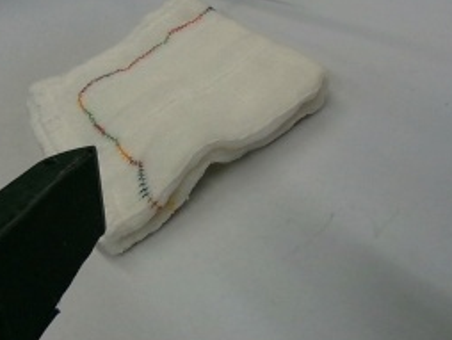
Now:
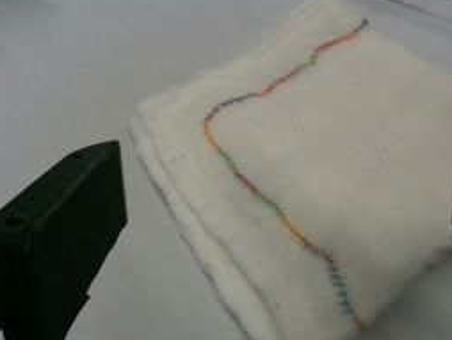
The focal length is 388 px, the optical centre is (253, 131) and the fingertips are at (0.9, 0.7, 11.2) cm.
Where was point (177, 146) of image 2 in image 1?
[55, 113]
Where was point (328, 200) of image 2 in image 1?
[150, 129]
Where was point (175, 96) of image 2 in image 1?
[60, 79]
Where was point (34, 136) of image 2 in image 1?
out of view
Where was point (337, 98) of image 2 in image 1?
[179, 64]
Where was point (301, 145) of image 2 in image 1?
[143, 97]
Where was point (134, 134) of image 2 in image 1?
[29, 111]
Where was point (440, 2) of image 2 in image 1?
out of view
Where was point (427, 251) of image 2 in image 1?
[207, 149]
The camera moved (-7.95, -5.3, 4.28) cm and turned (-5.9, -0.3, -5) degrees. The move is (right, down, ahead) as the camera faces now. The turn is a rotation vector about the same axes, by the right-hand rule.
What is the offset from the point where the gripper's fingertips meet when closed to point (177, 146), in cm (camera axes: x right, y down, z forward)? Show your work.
Match in image 1: (55, 113)
Lens distortion: small
With the camera's turn undone = (55, 113) rotated by (5.9, 0.3, 5) degrees = (59, 55)
Shift in x = 59 - 177 = -118 px
Pixels from centre = 59 - 253 = -194 px
Depth = (focal length · move right - pixels from centre · move ahead) / shift = (388 · (-7.95) - (-194) · 4.28) / (-118) = (-3084.6 - (-830.32)) / (-118) = -2254.28 / (-118) = 19.1 cm
Right of the camera = (x - centre x) · depth / focal length = (177 - 253) · 19.1 / 388 = -3.7 cm
Down from the camera = (y - centre y) · depth / focal length = (146 - 131) · 19.1 / 388 = 0.7 cm
Offset = (right, down, depth) - fingertips = (-3.7, 0.7, 19.1) - (0.9, 0.7, 11.2) = (-4.6, 0.0, 7.9) cm
Would the fingertips close on that exact spot? no
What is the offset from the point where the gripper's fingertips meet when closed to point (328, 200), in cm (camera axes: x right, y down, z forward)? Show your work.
Match in image 1: (150, 129)
Lens distortion: small
With the camera's turn undone = (150, 129) rotated by (5.9, 0.3, 5) degrees = (154, 80)
Shift in x = 154 - 328 = -174 px
Pixels from centre = 154 - 253 = -99 px
Depth = (focal length · move right - pixels from centre · move ahead) / shift = (388 · (-7.95) - (-99) · 4.28) / (-174) = (-3084.6 - (-423.72)) / (-174) = -2660.88 / (-174) = 15.3 cm
Right of the camera = (x - centre x) · depth / focal length = (328 - 253) · 15.3 / 388 = 3.0 cm
Down from the camera = (y - centre y) · depth / focal length = (200 - 131) · 15.3 / 388 = 2.7 cm
Offset = (right, down, depth) - fingertips = (3.0, 2.7, 15.3) - (0.9, 0.7, 11.2) = (2.1, 2.0, 4.1) cm
Would the fingertips close on that exact spot? no
